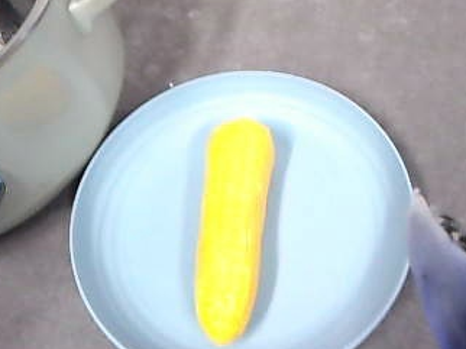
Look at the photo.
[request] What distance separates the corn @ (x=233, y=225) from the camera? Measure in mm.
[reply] 362 millimeters.
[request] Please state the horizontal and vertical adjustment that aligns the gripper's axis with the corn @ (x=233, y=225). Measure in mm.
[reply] 27 millimeters to the right and 124 millimeters down.
